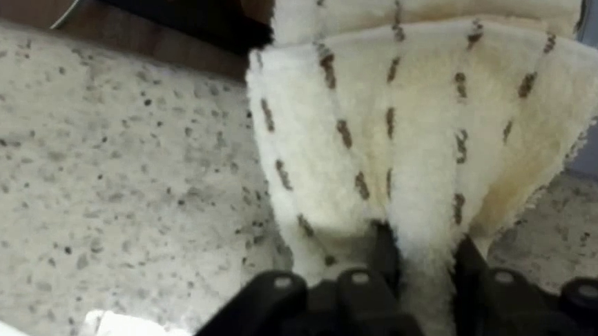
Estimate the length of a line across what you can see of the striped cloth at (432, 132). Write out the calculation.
Real size ~ 9.1 cm
Edge pixels: (267, 45), (541, 191)
Size in pixels = sqrt((541 - 267)**2 + (191 - 45)**2) = 310 px
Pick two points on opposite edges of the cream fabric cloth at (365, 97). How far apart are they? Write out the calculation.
Real size ~ 9.1 cm
Edge pixels: (267, 46), (540, 190)
Size in pixels = sqrt((540 - 267)**2 + (190 - 46)**2) = 309 px
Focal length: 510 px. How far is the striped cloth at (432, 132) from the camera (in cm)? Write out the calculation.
Depth = focal length * real size / size in pixels = 510 * 9.1 / 310 = 15.0 cm
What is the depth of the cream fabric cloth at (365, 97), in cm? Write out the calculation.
Depth = focal length * real size / size in pixels = 510 * 9.1 / 309 = 15.0 cm
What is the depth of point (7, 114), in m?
0.175
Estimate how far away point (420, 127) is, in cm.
14.2
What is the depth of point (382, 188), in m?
0.148
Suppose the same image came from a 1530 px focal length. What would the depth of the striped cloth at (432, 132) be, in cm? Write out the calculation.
Depth = focal length * real size / size in pixels = 1530 * 9.1 / 310 = 44.9 cm
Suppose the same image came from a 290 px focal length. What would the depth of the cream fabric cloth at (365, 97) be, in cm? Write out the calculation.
Depth = focal length * real size / size in pixels = 290 * 9.1 / 309 = 8.5 cm
